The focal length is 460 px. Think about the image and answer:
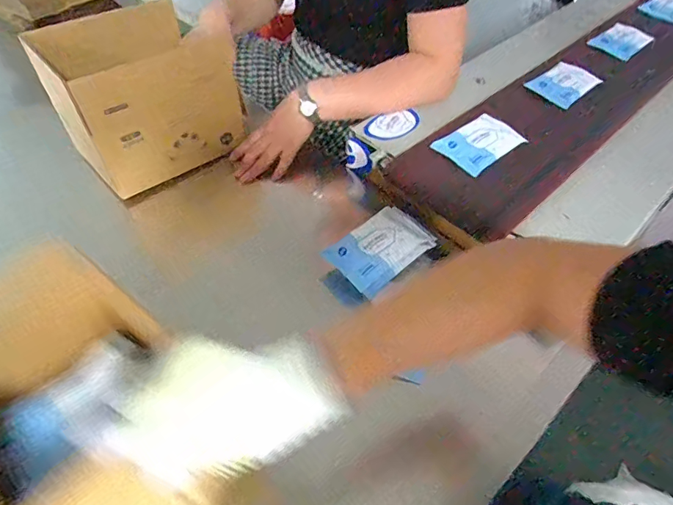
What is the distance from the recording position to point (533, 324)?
457 millimetres

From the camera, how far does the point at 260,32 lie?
45.36 inches

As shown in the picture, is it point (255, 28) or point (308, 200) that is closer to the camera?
point (308, 200)

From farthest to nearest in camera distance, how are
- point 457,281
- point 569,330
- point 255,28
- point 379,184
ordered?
point 255,28 > point 379,184 > point 457,281 > point 569,330

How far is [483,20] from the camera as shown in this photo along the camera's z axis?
0.823 metres

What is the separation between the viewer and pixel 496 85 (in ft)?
2.885

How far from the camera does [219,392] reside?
300 millimetres

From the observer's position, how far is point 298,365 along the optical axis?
31.5 cm

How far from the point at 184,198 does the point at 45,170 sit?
0.891 m

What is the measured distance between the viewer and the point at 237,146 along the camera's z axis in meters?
0.817

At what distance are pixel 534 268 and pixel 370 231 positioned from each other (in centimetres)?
28.1

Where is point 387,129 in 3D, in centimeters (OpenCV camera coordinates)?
(8.8, -21.3, 79.0)

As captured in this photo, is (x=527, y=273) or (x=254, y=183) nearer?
(x=527, y=273)

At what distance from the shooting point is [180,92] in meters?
0.752

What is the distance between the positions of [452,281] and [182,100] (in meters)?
0.524

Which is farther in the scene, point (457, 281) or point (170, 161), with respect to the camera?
point (170, 161)

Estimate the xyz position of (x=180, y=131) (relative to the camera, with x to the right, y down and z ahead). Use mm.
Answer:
(-252, -196, 774)

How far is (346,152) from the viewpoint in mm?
790

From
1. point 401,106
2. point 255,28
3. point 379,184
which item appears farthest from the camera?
point 255,28

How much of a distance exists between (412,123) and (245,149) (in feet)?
0.945

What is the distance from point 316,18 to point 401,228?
2.033 ft

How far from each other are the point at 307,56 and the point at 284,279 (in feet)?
1.715

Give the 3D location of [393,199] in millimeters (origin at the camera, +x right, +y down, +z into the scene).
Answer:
(90, -84, 721)
